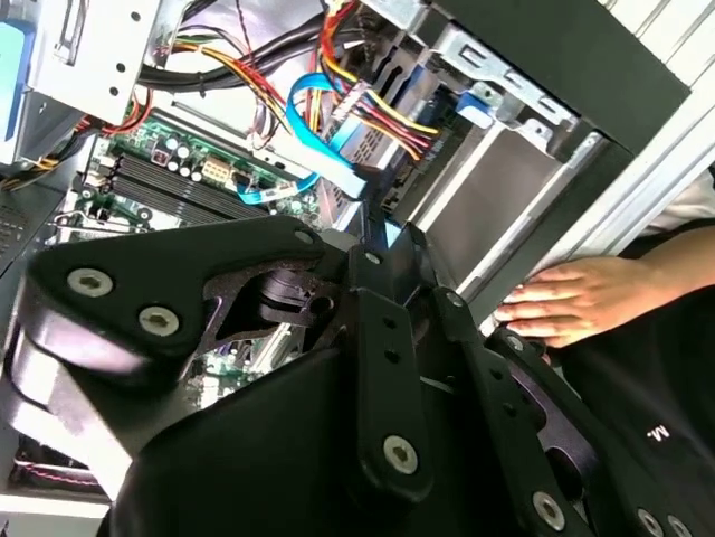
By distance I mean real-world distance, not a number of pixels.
I'm wondering how far the spot at pixel [56, 38] is from the spot at pixel [651, 369]. Round it.
Answer: about 71 centimeters
How far does the spot at pixel [50, 87] lie from the point of view of this shot? Round it.
Answer: about 17 centimeters
Find the distance between the spot at pixel [390, 292] and the camera. Round it.
Answer: about 11 centimeters
distance the spot at pixel [390, 292] and the spot at pixel [50, 87]
Round it.
Answer: about 16 centimeters
